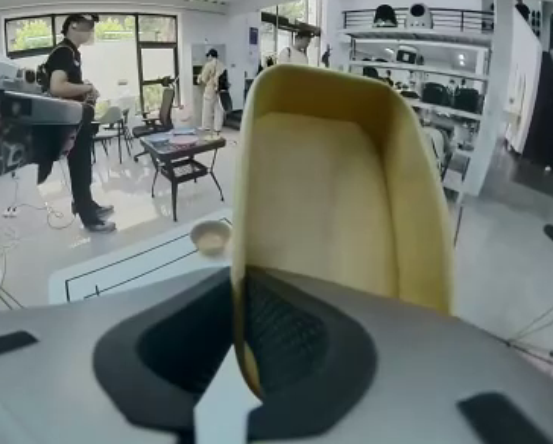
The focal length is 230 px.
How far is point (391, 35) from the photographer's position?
213.5 centimetres

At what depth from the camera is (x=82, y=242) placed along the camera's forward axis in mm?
1583

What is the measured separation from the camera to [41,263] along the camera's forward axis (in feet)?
4.313

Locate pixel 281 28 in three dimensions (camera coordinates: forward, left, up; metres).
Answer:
(4.569, -0.305, 4.898)

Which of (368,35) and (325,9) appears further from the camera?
(325,9)

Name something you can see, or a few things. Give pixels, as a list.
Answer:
- container (341, 180)

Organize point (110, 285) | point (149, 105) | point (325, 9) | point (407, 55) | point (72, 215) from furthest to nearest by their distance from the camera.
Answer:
1. point (325, 9)
2. point (149, 105)
3. point (407, 55)
4. point (72, 215)
5. point (110, 285)

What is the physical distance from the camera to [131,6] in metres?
2.578

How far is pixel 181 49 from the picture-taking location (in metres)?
3.521

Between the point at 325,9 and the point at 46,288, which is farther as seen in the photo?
the point at 325,9

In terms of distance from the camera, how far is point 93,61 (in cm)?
278.8

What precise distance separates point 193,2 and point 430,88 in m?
4.634

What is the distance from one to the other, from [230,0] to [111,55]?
282.1cm

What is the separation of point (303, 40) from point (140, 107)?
364.0 cm

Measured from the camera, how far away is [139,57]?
3.320 m

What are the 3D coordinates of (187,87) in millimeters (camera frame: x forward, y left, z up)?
(3956, 1829, 2737)

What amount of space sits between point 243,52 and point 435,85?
427.3 centimetres

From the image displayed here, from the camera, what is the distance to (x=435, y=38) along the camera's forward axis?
1.951 metres
